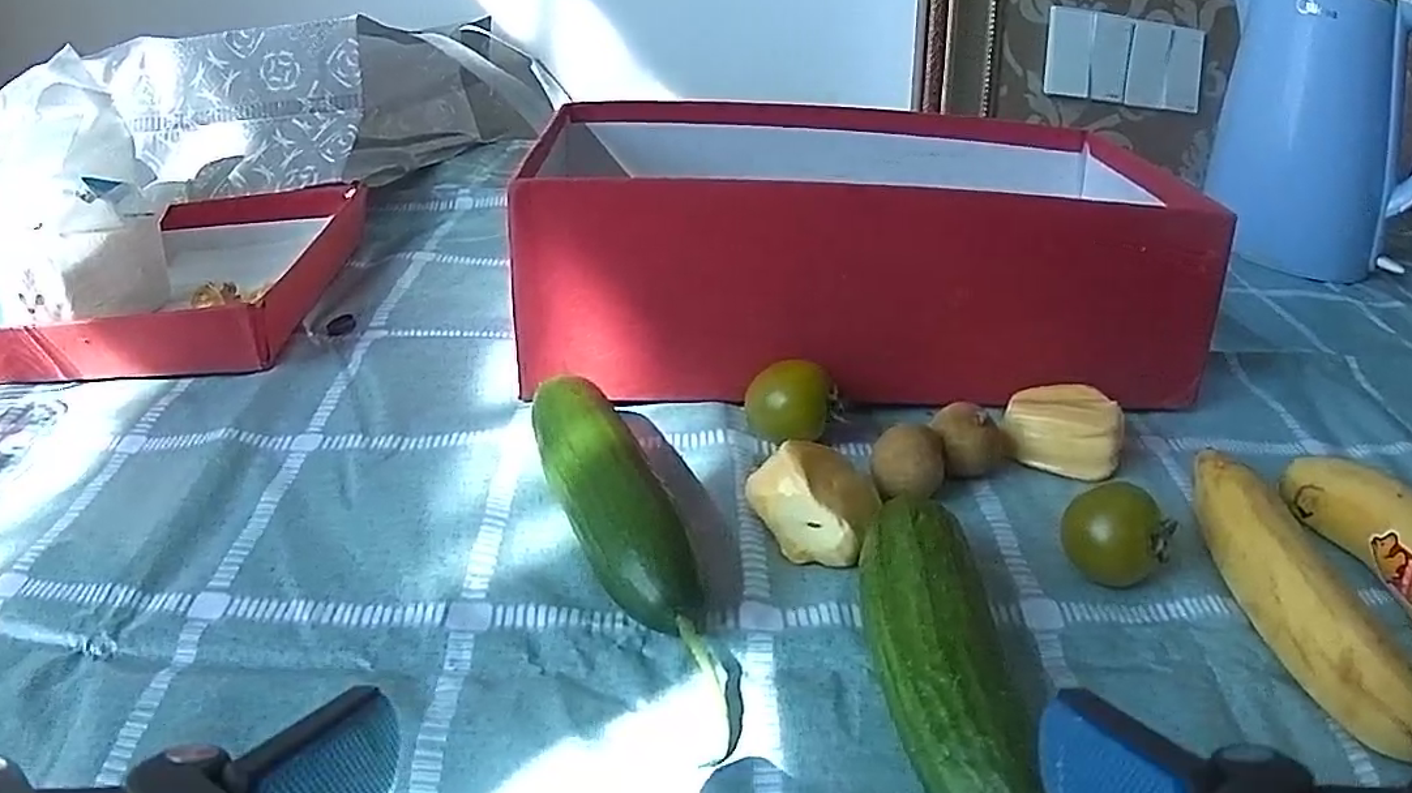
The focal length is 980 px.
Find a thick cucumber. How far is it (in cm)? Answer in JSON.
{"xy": [965, 728], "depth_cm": 22.5}
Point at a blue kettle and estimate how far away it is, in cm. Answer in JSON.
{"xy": [1313, 104], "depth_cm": 56.9}
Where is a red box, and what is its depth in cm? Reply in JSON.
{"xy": [936, 257], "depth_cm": 37.5}
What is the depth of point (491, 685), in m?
0.26
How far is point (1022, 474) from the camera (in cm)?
37.3
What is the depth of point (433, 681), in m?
0.27
